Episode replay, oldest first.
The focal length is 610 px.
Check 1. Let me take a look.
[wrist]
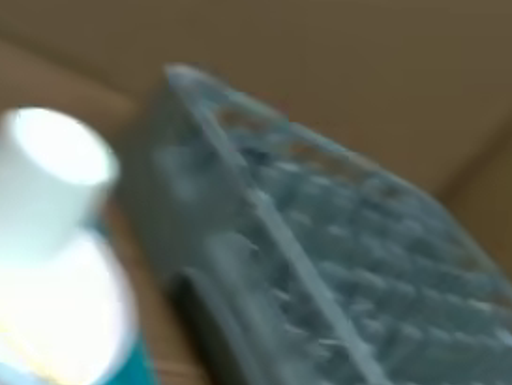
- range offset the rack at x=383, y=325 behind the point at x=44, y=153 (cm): 22.2
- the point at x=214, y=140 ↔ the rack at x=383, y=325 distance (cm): 22.3
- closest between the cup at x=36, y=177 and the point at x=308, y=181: cup at x=36, y=177
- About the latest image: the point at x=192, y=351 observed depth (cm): 40.9
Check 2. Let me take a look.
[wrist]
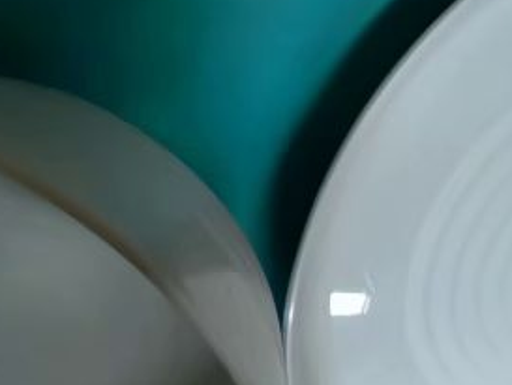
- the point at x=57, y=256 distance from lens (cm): 13.1
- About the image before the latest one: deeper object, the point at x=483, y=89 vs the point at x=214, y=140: point at x=483, y=89
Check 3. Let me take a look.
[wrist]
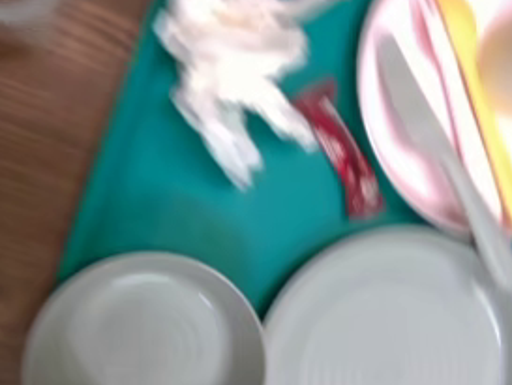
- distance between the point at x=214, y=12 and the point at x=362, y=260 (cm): 16.6
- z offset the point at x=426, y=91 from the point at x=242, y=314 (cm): 5.2
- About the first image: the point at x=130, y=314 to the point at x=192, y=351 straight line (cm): 6.5
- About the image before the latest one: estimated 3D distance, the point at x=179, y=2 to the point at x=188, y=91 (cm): 1.7
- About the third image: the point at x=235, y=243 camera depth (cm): 36.1
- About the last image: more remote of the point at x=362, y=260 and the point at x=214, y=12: point at x=362, y=260
